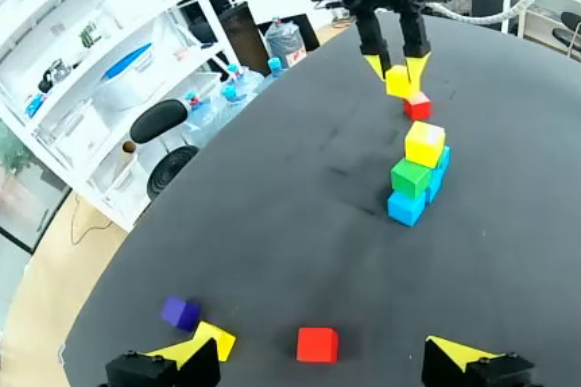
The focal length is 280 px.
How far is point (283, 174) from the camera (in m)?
0.379
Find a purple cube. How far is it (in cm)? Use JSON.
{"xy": [185, 314], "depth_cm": 28.3}
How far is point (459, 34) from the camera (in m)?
0.503
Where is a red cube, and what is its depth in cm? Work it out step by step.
Location: (316, 341)
Edges: (298, 345), (337, 345)
Span in the image = 337 - 298 = 39 px
Actual span ≈ 3.4 cm
Depth = focal length × actual span / span in the image = 280 × 3.4 / 39 = 24.4 cm
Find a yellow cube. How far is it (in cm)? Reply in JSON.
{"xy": [423, 139], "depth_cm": 23.9}
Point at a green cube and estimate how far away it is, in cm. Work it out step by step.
Location: (409, 177)
Edges: (402, 193), (416, 163)
Span in the image = √((416 - 402)² + (193 - 163)²) = 33 px
Actual span ≈ 3.3 cm
Depth = focal length × actual span / span in the image = 280 × 3.3 / 33 = 28.0 cm
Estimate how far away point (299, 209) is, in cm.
34.3
